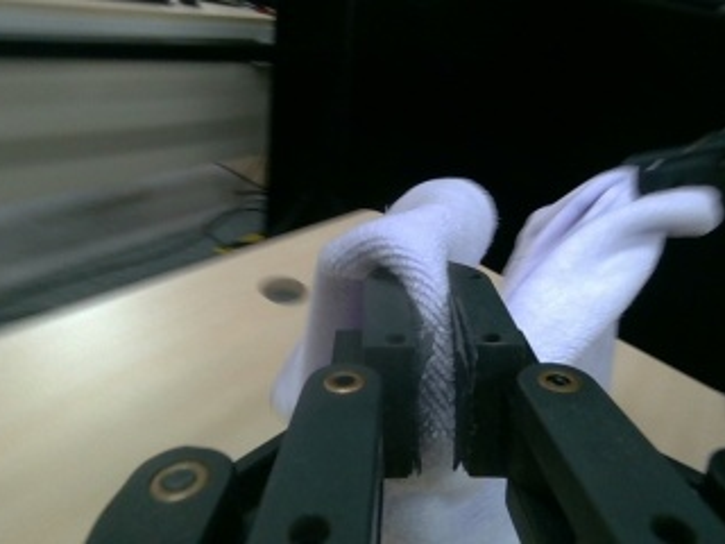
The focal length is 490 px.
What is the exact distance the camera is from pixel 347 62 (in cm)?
130.5

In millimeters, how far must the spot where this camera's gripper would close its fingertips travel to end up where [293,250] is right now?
491

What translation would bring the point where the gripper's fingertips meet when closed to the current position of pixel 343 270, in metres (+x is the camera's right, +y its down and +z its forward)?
(-0.018, -0.007, -0.004)

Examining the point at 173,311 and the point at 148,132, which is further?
the point at 148,132

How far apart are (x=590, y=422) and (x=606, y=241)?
0.12 meters

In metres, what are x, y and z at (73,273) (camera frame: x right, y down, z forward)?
(-0.888, 0.004, 1.522)

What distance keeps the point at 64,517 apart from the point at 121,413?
80mm

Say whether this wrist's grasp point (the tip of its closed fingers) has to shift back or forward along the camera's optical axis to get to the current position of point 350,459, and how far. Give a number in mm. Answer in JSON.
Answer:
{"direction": "back", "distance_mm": 56}

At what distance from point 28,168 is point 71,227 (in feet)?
1.32

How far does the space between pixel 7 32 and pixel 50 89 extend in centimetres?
17.1

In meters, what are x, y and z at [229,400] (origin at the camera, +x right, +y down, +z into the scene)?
(-0.104, 0.101, 0.389)

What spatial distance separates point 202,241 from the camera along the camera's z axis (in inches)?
72.04

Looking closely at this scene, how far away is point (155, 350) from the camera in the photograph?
419mm

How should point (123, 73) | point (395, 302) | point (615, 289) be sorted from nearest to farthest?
1. point (395, 302)
2. point (615, 289)
3. point (123, 73)

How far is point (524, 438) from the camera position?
6.9 centimetres

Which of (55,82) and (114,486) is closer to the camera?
(114,486)

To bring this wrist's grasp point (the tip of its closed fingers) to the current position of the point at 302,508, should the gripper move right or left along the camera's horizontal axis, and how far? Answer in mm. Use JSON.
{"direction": "left", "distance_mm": 19}

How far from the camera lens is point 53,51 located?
1.21m

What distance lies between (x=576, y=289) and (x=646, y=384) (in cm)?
42.9

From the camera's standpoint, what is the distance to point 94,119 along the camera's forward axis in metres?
1.42

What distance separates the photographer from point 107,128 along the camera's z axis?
1.46 m

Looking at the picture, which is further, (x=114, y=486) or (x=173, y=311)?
(x=173, y=311)

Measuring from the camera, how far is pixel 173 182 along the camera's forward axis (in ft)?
6.98

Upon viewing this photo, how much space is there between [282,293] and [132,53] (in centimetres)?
117.2

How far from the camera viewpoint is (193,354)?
42.2cm

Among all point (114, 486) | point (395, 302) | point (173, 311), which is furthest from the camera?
point (173, 311)

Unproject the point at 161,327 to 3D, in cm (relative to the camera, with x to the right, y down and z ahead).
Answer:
(-17.9, 5.0, 44.3)
